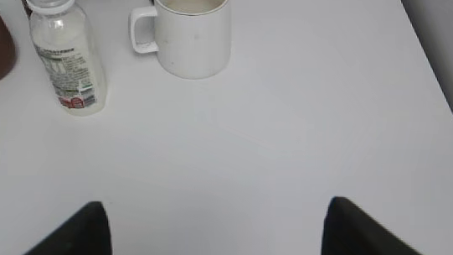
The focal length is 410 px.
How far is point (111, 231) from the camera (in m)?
0.36
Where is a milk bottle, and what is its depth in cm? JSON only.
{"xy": [65, 44], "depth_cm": 36.6}
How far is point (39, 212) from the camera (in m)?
0.37
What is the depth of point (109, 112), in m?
0.44
